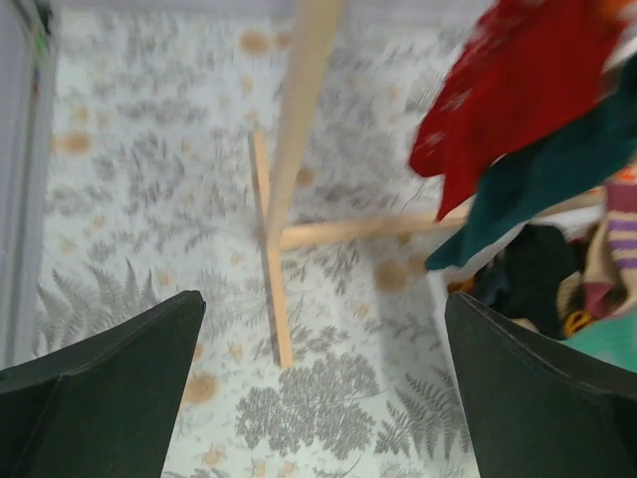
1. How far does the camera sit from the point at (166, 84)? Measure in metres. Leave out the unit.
0.533
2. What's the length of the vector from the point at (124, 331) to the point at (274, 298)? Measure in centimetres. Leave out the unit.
34.8
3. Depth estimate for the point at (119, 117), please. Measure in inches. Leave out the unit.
20.1
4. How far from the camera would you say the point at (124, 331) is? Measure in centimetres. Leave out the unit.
10.4
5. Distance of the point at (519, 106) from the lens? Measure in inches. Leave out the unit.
9.2
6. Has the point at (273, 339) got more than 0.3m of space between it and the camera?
Yes
